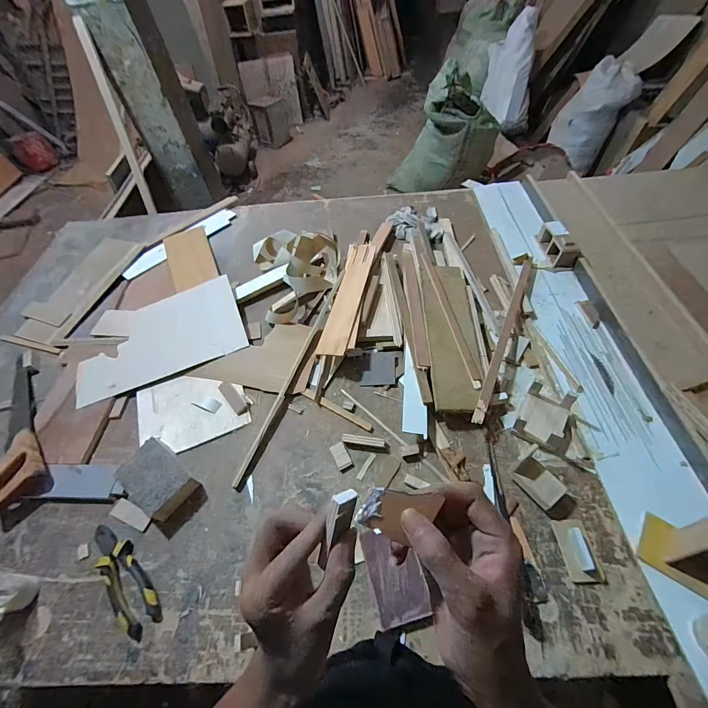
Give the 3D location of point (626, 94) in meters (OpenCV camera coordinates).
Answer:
(1.532, -1.457, 1.916)

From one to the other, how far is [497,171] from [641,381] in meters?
2.213

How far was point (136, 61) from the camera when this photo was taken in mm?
1212

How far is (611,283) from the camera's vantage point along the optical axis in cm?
82.6

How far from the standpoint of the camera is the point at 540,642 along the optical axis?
1.559 ft

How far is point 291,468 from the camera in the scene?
64.5 cm

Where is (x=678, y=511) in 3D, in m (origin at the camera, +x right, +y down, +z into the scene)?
(0.509, 0.247, 0.535)

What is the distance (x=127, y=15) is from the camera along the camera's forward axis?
1.126m

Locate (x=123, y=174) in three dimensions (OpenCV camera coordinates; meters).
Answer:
(-1.012, -0.788, 1.498)

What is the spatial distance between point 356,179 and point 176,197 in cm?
150.5

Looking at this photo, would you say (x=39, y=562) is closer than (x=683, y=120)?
Yes

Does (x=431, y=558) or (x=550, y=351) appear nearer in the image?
(x=431, y=558)

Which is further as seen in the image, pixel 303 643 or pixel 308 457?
pixel 308 457

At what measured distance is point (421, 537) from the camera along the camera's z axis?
0.211 m

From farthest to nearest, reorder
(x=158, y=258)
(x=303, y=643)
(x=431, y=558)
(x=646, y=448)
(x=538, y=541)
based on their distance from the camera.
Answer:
(x=158, y=258) > (x=646, y=448) > (x=538, y=541) > (x=303, y=643) > (x=431, y=558)

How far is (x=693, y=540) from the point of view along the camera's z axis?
1.578 feet

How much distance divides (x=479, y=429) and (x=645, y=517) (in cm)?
27.2

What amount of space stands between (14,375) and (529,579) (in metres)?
1.154

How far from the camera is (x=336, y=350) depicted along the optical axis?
27.96 inches

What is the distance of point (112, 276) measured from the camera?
3.238 feet

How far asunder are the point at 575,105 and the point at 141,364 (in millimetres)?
2789

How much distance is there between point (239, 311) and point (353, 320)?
293 mm

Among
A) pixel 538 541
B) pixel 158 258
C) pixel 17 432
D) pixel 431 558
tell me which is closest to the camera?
pixel 431 558
